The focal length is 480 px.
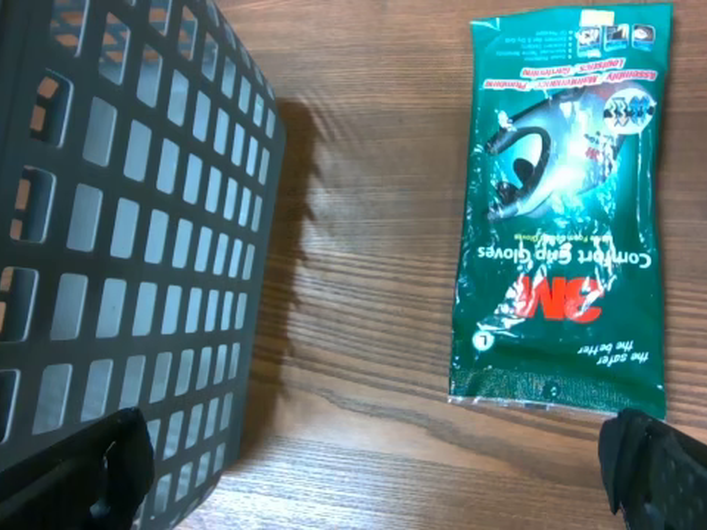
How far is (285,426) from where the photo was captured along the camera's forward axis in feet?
1.282

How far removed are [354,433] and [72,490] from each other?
316 millimetres

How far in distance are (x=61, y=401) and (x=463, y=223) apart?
0.874 feet

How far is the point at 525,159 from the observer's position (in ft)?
1.119

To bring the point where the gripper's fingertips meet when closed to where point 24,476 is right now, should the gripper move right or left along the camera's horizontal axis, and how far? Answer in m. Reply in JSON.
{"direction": "left", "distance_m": 0.050}

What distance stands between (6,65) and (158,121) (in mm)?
83

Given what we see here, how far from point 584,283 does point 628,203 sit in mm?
61

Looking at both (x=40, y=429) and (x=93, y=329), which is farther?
(x=93, y=329)

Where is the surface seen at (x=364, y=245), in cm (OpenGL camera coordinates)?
(1.0, 1.6, -38.8)

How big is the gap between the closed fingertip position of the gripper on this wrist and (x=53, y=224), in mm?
154

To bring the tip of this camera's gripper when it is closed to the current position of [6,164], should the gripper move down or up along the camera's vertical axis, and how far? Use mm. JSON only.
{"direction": "up", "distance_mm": 67}

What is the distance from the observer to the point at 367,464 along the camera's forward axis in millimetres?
367

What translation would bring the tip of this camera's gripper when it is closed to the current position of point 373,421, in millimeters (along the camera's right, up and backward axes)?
(11, -87, -274)

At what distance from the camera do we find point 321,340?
390 millimetres

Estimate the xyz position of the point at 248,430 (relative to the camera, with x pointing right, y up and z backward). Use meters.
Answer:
(-0.086, -0.137, -0.400)

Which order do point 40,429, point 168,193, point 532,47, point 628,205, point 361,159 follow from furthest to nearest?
point 361,159, point 532,47, point 628,205, point 168,193, point 40,429

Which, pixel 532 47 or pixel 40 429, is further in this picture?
pixel 532 47

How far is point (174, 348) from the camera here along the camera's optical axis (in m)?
0.273

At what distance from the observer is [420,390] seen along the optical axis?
1.184ft

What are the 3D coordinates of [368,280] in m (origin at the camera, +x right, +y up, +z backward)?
(0.013, -0.012, -0.384)

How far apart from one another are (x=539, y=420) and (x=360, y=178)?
0.231 metres

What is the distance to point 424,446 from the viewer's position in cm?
35.5

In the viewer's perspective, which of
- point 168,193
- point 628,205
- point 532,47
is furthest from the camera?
point 532,47

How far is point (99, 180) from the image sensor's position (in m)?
0.204

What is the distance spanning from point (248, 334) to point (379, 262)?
4.64 inches

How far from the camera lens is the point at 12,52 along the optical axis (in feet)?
0.517

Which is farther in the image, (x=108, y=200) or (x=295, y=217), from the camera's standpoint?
(x=295, y=217)
